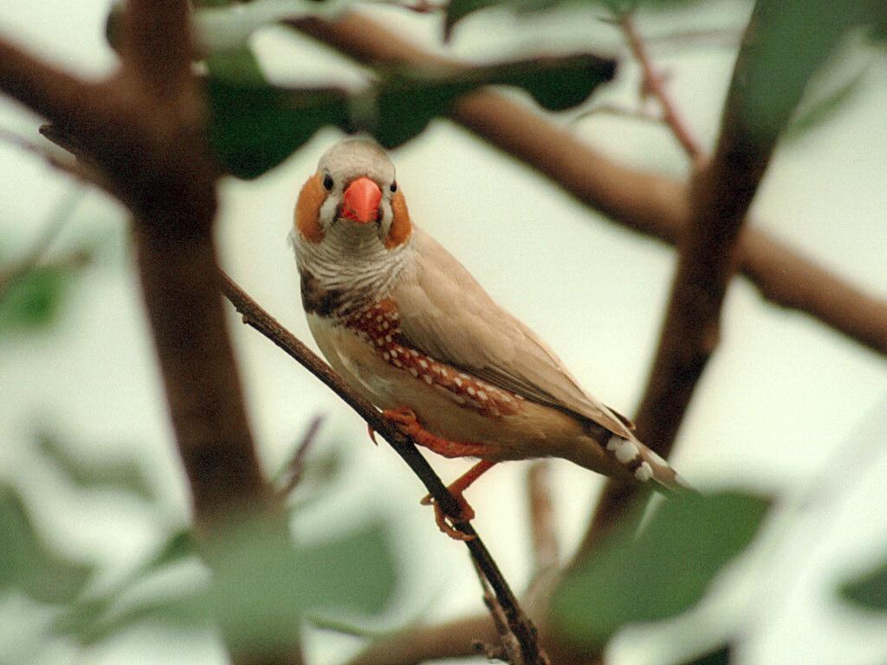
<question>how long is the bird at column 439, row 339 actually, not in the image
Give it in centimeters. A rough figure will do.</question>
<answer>10</answer>
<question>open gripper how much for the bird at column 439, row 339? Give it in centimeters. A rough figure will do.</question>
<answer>4</answer>
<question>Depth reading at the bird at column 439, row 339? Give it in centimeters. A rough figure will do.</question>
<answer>35</answer>
